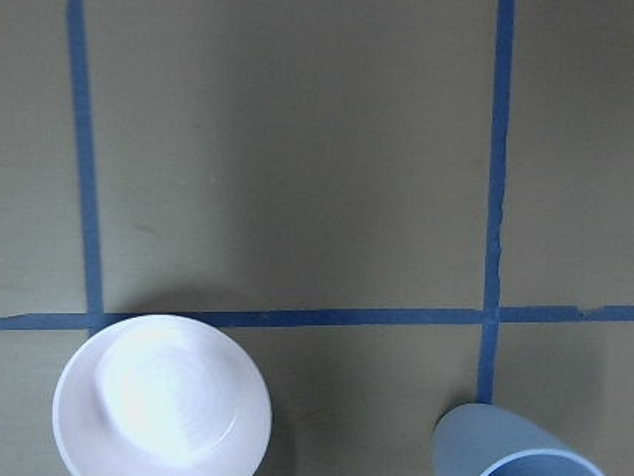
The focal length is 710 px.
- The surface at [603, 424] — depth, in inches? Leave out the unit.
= 18.1
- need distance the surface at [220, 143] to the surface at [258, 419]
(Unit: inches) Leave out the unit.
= 6.5
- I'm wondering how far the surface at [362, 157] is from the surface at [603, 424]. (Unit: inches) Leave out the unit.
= 9.2
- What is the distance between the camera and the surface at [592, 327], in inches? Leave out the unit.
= 17.8
